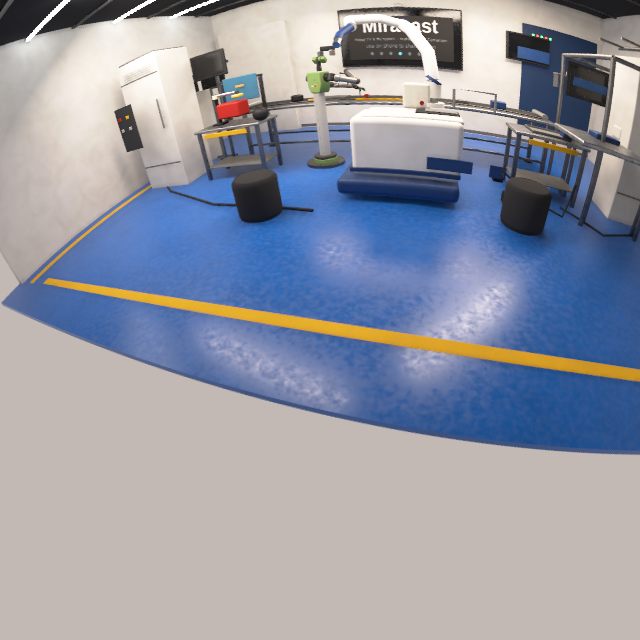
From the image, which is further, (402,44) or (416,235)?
(402,44)

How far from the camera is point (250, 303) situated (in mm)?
2149

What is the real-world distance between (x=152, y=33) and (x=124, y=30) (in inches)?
27.62

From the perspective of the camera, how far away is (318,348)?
5.926 feet

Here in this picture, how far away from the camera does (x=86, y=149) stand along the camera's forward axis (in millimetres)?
3547

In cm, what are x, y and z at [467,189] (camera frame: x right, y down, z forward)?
(168.8, -149.3, 323.3)

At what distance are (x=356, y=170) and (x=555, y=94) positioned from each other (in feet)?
17.35

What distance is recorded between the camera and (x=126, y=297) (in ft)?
7.85

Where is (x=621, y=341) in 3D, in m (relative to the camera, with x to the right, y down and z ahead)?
(2.048, 0.146, 1.518)

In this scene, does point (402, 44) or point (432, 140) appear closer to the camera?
point (432, 140)

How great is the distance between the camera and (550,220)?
8.742ft

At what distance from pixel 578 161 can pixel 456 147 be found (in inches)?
177.24

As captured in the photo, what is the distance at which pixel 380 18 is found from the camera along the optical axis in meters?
2.60

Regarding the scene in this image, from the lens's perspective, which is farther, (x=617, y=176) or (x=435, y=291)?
(x=617, y=176)

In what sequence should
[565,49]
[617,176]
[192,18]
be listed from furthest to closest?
[192,18]
[565,49]
[617,176]

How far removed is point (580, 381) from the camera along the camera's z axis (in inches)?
54.95

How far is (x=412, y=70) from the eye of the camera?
4894 mm

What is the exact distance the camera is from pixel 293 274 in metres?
2.33

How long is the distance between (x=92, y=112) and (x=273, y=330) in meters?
4.83

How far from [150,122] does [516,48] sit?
257.21 inches

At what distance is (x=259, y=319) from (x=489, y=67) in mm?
6504

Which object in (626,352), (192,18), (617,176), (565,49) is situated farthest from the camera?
(192,18)

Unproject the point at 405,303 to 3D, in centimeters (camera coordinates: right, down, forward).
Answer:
(54.0, -10.4, 199.3)
